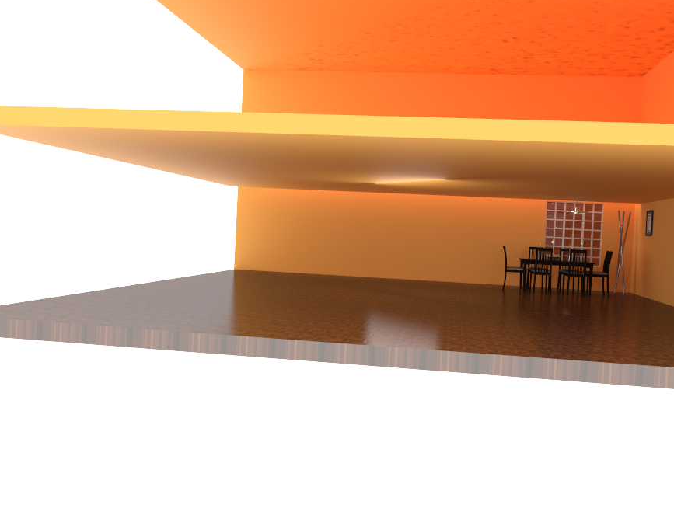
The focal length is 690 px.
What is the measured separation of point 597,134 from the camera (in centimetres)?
533

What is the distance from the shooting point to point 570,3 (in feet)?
30.5

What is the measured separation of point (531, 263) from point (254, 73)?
6.88 meters

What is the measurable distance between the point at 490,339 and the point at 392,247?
25.4ft

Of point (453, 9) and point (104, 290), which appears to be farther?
point (453, 9)

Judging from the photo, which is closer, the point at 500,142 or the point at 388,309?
the point at 500,142

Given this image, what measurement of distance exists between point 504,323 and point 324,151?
2.73 metres

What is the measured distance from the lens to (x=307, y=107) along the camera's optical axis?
1424 cm

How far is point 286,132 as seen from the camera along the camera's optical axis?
5738mm

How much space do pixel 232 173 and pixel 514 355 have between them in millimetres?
6229

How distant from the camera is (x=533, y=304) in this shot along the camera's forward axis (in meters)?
9.84

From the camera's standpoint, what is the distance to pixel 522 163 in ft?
23.1

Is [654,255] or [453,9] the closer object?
[453,9]

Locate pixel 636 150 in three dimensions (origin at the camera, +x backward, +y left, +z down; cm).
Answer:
(-562, -247, -84)

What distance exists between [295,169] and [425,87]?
561 cm

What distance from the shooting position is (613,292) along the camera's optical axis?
1312cm

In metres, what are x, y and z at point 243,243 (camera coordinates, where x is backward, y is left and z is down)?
(-14.53, 1.96, -0.19)

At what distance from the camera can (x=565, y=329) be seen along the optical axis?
7303mm

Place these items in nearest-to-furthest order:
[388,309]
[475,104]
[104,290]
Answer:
[388,309]
[104,290]
[475,104]

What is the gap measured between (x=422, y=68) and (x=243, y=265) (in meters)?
5.43

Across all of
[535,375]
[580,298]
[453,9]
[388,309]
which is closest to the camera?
[535,375]

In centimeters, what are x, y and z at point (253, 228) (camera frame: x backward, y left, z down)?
(-1449, 174, -50)

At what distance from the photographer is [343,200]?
14163mm
